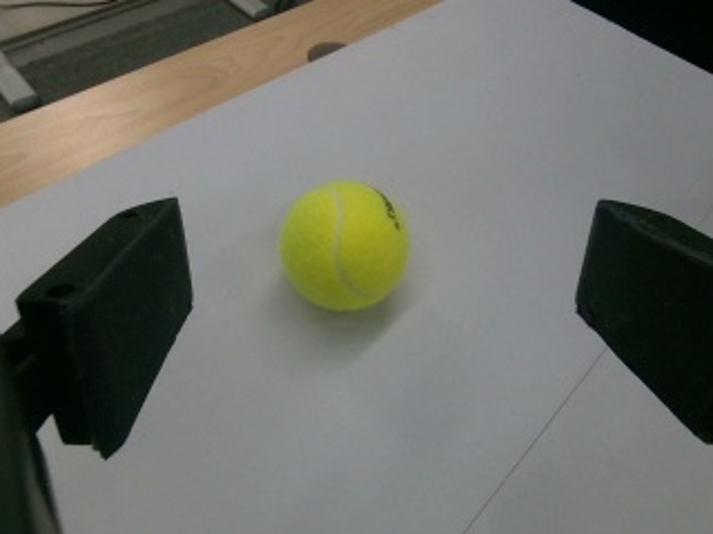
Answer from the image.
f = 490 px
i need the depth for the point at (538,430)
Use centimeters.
about 24.1 centimeters
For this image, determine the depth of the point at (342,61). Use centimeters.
about 39.9 centimeters
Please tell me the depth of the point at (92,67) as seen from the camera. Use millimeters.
about 1444 millimeters
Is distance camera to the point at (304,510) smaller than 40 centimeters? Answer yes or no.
yes
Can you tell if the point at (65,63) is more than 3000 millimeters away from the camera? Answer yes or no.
no
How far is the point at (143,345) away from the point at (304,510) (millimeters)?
about 157 millimeters
